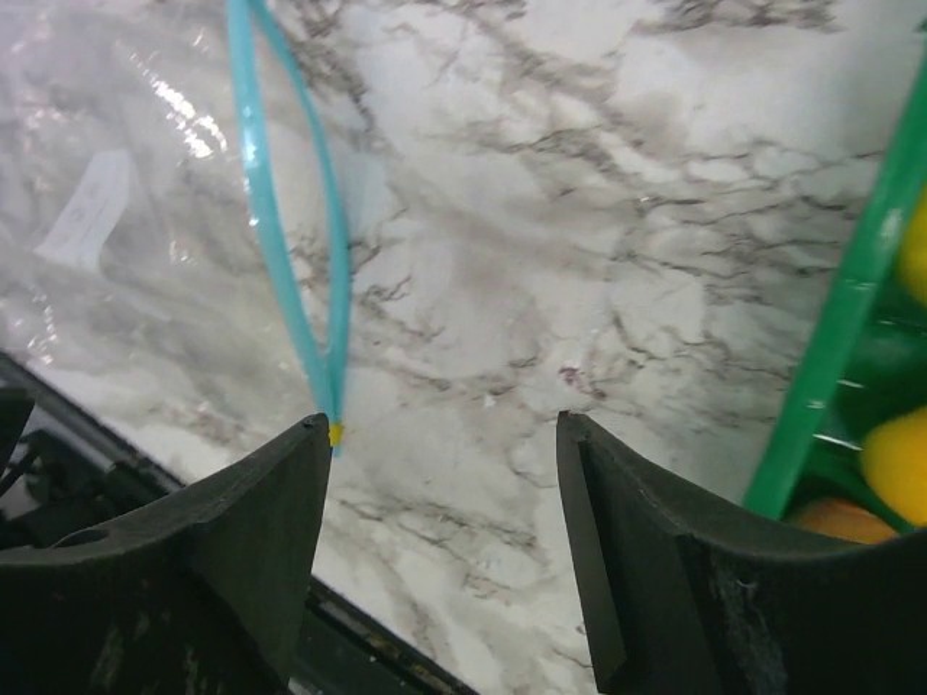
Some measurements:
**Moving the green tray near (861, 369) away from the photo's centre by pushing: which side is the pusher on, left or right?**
left

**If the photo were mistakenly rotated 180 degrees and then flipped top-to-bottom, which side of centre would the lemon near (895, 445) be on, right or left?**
left

